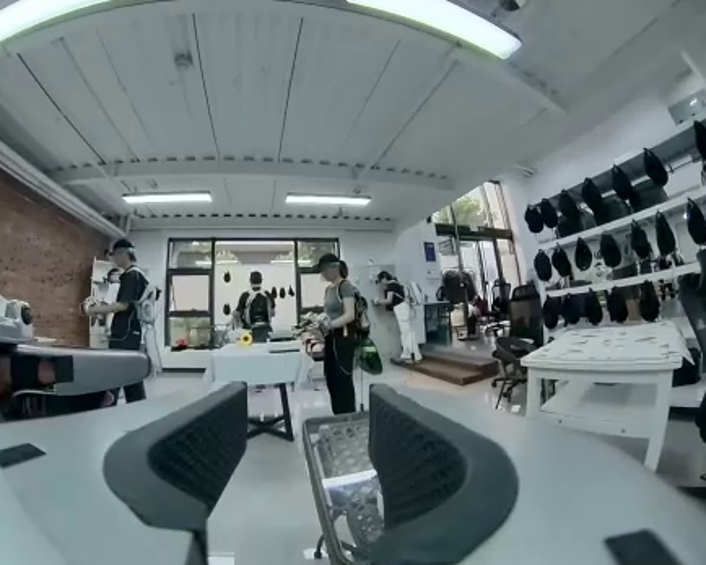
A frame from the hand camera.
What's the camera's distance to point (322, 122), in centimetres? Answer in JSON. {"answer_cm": 218.7}
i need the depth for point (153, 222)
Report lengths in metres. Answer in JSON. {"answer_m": 3.669}
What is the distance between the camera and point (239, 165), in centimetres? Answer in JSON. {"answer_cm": 254.6}
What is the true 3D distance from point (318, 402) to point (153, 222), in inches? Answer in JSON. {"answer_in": 172.1}
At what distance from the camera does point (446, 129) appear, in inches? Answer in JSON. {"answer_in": 97.7}
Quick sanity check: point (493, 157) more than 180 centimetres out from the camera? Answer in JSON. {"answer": true}
